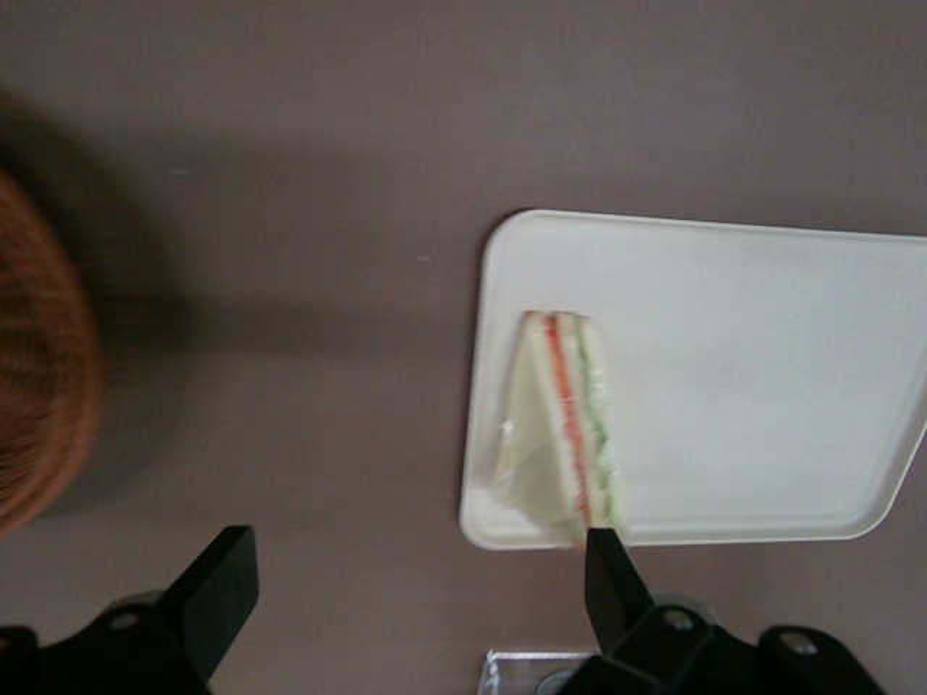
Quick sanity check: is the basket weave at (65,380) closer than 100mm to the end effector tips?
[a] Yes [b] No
[b]
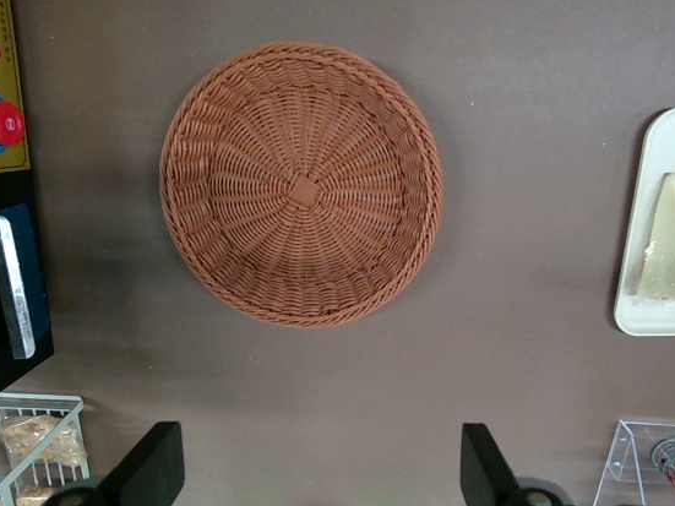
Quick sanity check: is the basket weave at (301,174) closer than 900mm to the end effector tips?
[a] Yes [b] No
[a]
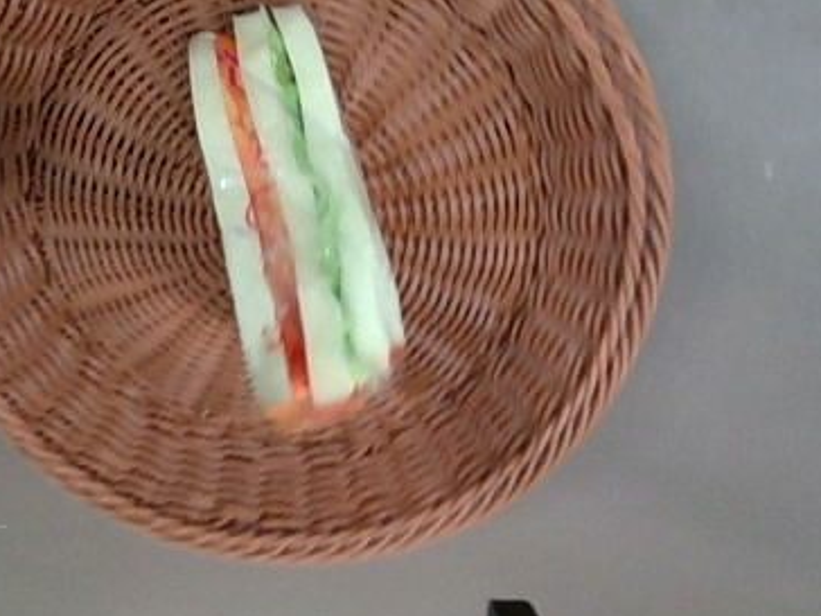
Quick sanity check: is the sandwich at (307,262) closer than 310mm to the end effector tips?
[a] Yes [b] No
[a]
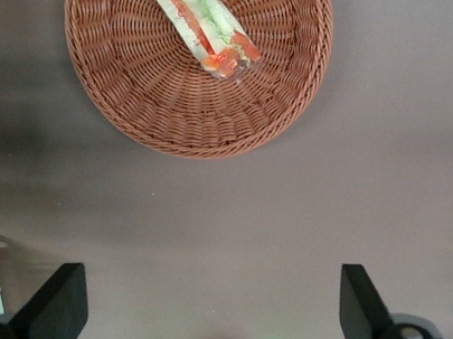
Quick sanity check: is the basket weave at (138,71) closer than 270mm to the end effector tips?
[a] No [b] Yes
[a]
